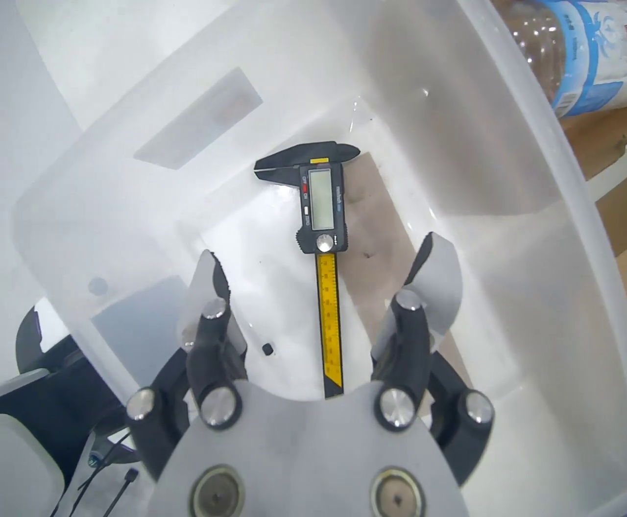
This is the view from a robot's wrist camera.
**Depth to the point at [341, 388], please. [centimetres] Answer in a sentence.**
The image puts the point at [341, 388] at a depth of 18.5 centimetres.

**Depth to the point at [351, 237], please. [centimetres] Answer in a sentence.**
The image puts the point at [351, 237] at a depth of 17.5 centimetres.

**Depth to the point at [217, 223], please. [centimetres] Answer in a sentence.**
The image puts the point at [217, 223] at a depth of 17.9 centimetres.

**Depth to the point at [385, 188], please. [centimetres] Answer in a sentence.**
The image puts the point at [385, 188] at a depth of 16.9 centimetres.

**Depth to the point at [543, 234], please. [centimetres] Answer in a sentence.**
The image puts the point at [543, 234] at a depth of 9.6 centimetres.

**Depth to the point at [397, 206], please. [centimetres] Answer in a sentence.**
The image puts the point at [397, 206] at a depth of 17.1 centimetres.

**the depth at the point at [416, 375]? [centimetres] Answer in a sentence.**
The point at [416, 375] is at a depth of 6.6 centimetres.

**how far apart the point at [543, 234] and the point at [351, 237]
[centimetres] Answer in a sentence.**
The vector from the point at [543, 234] to the point at [351, 237] has a length of 10.6 centimetres.

